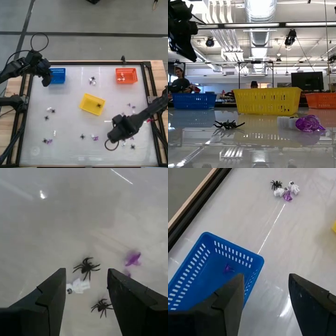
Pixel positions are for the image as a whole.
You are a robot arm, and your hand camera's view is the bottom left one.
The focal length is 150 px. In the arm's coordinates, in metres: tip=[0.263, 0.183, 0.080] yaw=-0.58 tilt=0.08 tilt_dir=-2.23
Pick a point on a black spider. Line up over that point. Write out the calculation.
Black spider: at (86, 267)
Going straight down, the gripper lands at: (85, 237)
Gap right in the image ≈ 0.002 m
Gap up in the image ≈ -0.039 m
Image right, in the arm's axes = (cos(yaw), sin(yaw)) = (cos(-0.58), sin(-0.58)) = (0.836, -0.548)
Image up, in the arm's axes = (-sin(yaw), cos(yaw)) = (0.548, 0.836)
Move = gap right × image right + gap up × image up = 0.002 × (0.836, -0.548) + (-0.039) × (0.548, 0.836) = (-0.020, -0.034) m
Target = tip + move = (0.263, 0.183) + (-0.020, -0.034) = (0.243, 0.149) m
Distance to move = √((-0.020)² + (-0.034)²) = 0.039 m
Already lined up (within 0.02 m)? 0.039 ≥ 0.02, so no
